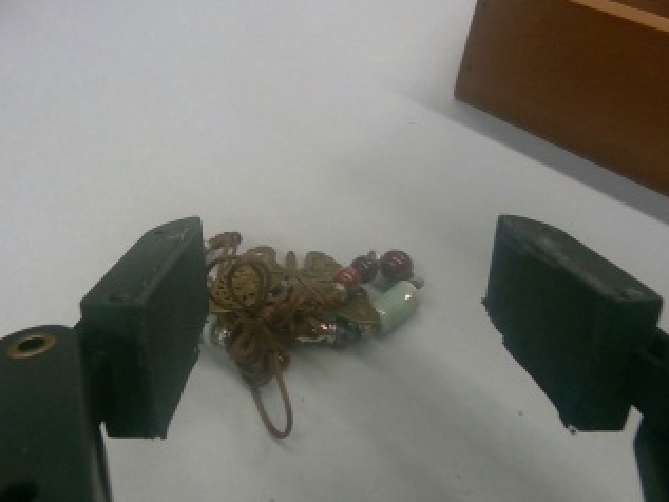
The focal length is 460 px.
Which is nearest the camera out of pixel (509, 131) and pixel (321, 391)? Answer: pixel (321, 391)
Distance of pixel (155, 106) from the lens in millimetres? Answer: 196 mm
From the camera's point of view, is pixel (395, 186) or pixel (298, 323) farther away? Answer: pixel (395, 186)
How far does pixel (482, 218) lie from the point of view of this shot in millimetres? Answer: 161 mm
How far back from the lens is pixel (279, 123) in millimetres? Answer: 189 mm
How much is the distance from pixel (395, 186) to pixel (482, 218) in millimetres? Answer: 32 mm
